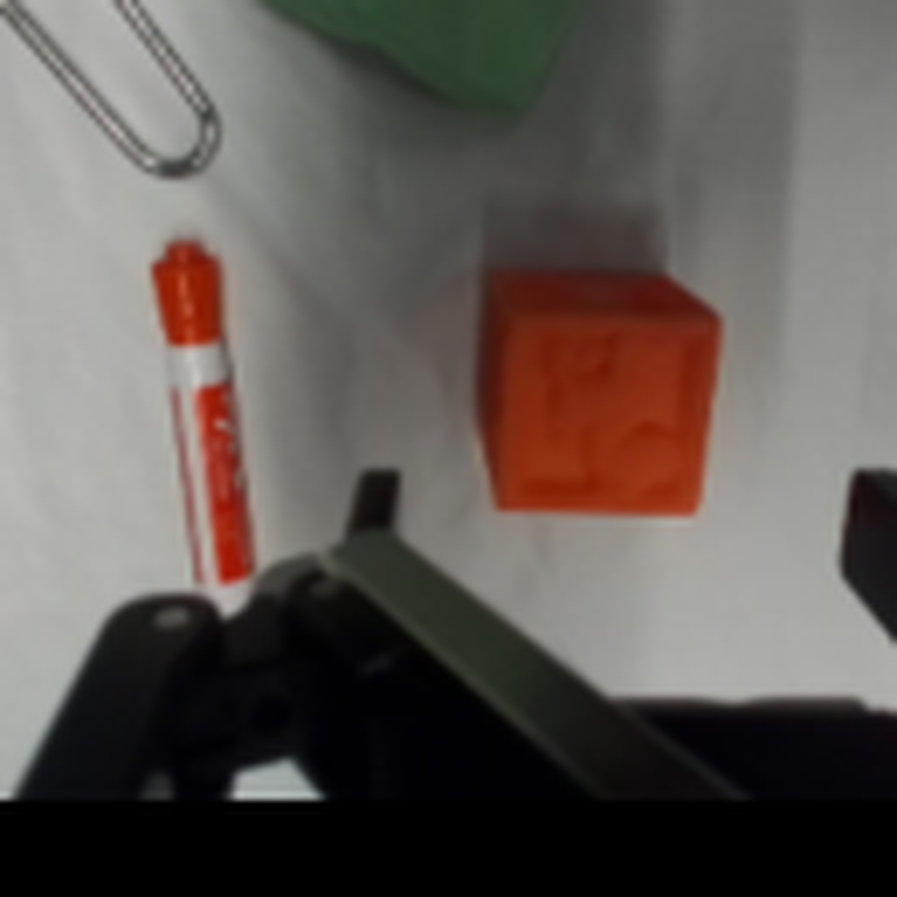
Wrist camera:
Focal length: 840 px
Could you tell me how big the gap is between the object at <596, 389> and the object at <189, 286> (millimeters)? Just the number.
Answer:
75
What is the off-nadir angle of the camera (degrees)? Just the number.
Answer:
22
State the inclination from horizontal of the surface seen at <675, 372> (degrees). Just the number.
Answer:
5
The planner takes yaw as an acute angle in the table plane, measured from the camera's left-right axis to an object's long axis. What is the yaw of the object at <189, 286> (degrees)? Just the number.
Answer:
89
